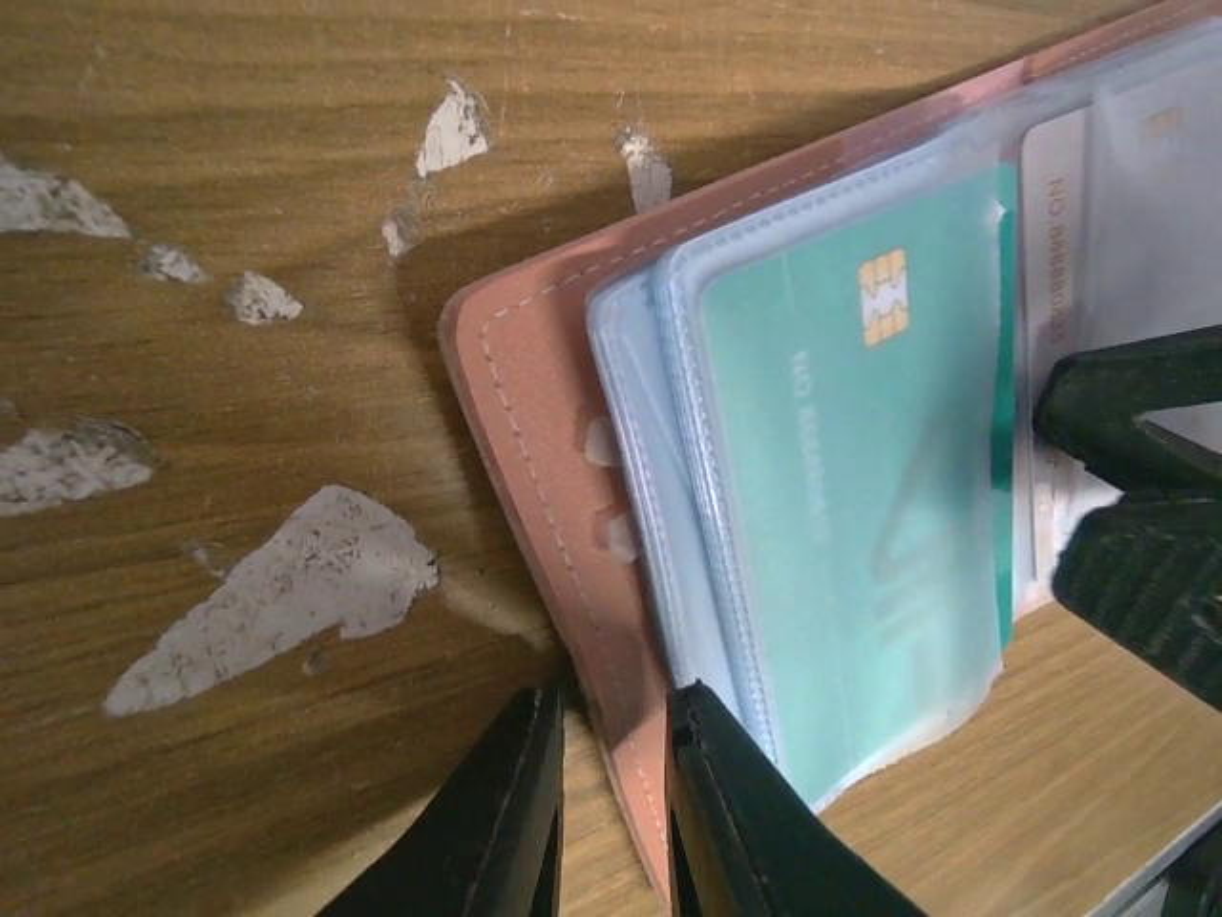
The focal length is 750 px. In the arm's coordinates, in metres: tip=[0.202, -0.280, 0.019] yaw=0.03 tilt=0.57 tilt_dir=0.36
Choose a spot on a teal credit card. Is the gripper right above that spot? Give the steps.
Teal credit card: at (860, 344)
Going straight down, the gripper lands at: (598, 719)
Offset right in the picture: about 0.033 m
Offset up in the picture: about 0.047 m
Picture right, in the arm's axes = (cos(yaw), sin(yaw)) = (cos(0.03), sin(0.03)) = (1.000, 0.030)
Picture up, in the arm's axes = (-sin(yaw), cos(yaw)) = (-0.030, 1.000)
Move = offset right * picture right + offset up * picture up = 0.033 * (1.000, 0.030) + 0.047 * (-0.030, 1.000) = (0.032, 0.048) m
Target = tip + move = (0.202, -0.280) + (0.032, 0.048) = (0.234, -0.232) m
Length of the move = sqrt(0.032^2 + 0.048^2) = 0.058 m
Lined up (within 0.02 m)? 0.058 >= 0.02, so no
